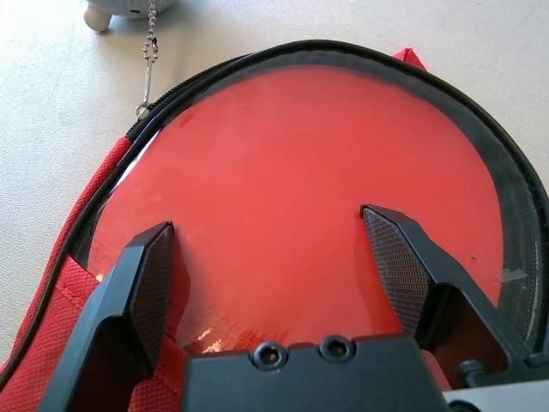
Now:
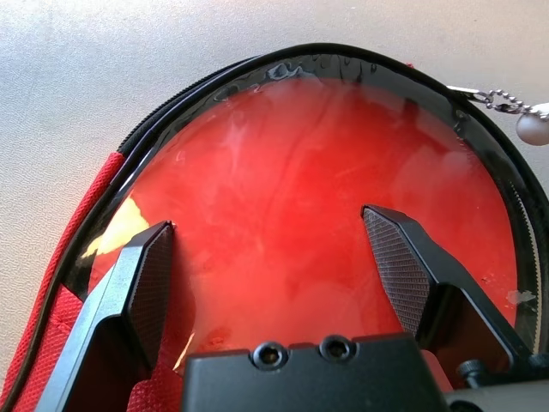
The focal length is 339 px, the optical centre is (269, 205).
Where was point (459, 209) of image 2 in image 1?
[455, 186]
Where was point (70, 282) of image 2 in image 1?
[75, 253]
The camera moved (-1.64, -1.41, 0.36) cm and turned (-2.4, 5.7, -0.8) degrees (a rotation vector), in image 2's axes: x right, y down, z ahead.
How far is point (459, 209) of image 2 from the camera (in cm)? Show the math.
In image 1: (455, 186)
Lens distortion: small
With the camera's turn undone = (455, 186) rotated by (2.4, -5.7, 0.8) degrees = (414, 175)
Shift in x = 414 - 459 = -45 px
Pixels from centre = 414 - 269 = 145 px
Depth = (focal length · move right - pixels from centre · move ahead) / shift = (339 · (-1.64) - 145 · 0.36) / (-45) = (-555.96 - 52.2) / (-45) = -608.16 / (-45) = 13.5 cm
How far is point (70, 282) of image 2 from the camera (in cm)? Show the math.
In image 1: (75, 253)
Lens distortion: small
With the camera's turn undone = (75, 253) rotated by (2.4, -5.7, 0.8) degrees = (28, 238)
Shift in y = 238 - 282 = -44 px
Pixels from centre = 238 - 205 = 33 px
Depth = (focal length · move down - pixels from centre · move ahead) / shift = (339 · (-1.41) - 33 · 0.36) / (-44) = (-477.99 - 11.88) / (-44) = -489.87 / (-44) = 11.1 cm
